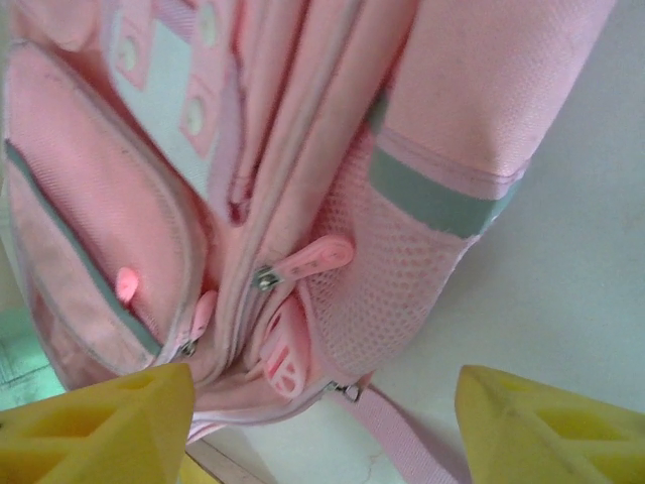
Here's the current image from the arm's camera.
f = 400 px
In camera coordinates, the spot at pixel 114,90 has a depth of 19.6 centimetres.
Between the spot at pixel 99,107 and the spot at pixel 343,280, the one lying at greater depth is the spot at pixel 99,107.
In camera coordinates, the spot at pixel 539,413 has a depth of 6.8 centimetres.
Between the spot at pixel 401,85 and the spot at pixel 254,431, the one more in the foreground is the spot at pixel 401,85.
The spot at pixel 457,126 appears at a camera distance of 8.5 centimetres.
